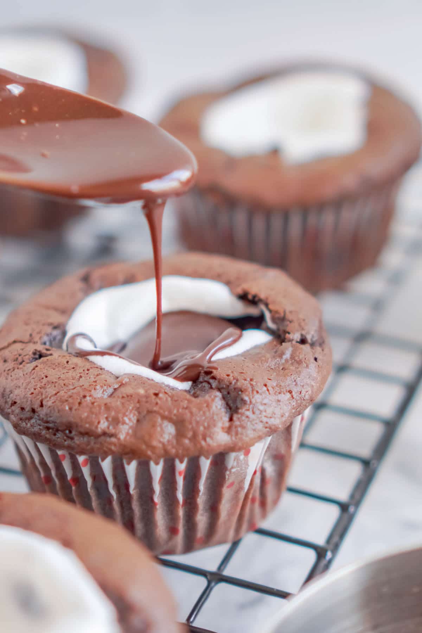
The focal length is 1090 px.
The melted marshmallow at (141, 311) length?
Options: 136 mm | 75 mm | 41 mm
41 mm
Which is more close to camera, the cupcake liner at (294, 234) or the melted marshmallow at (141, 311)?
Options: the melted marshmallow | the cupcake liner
the melted marshmallow
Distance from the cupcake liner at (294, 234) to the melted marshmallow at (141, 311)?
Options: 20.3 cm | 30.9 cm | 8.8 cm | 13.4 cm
8.8 cm
